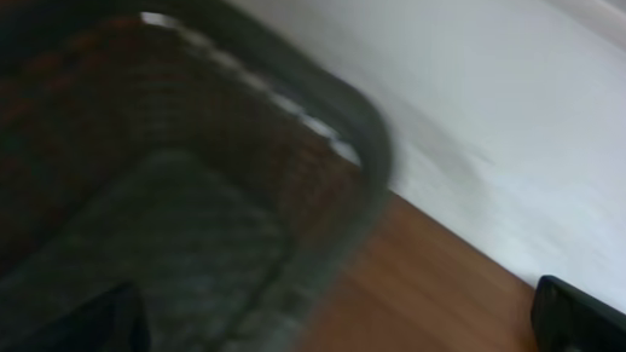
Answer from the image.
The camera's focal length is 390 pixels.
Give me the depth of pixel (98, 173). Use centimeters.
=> ~46.0 cm
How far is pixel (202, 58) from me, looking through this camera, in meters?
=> ~0.372 m
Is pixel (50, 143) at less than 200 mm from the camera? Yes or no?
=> No
